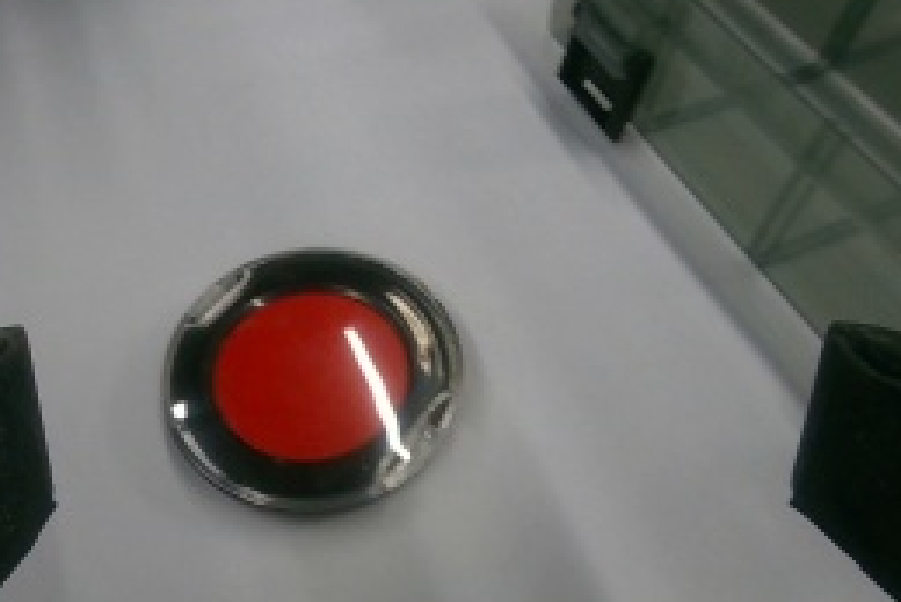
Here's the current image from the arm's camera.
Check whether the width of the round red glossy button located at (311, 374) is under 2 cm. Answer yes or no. no
